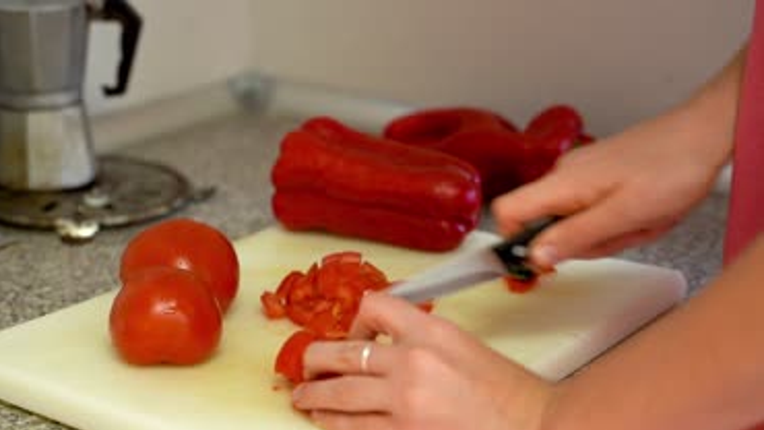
Give me the range from the camera to the white cutting board at (242, 371). Roughly is fine. Answer: I'd estimate 1.3 metres.
Guess how far the whole red tomato at (186, 255) is from the lens. Roughly is fine. Answer: Somewhere near 1.4 metres.
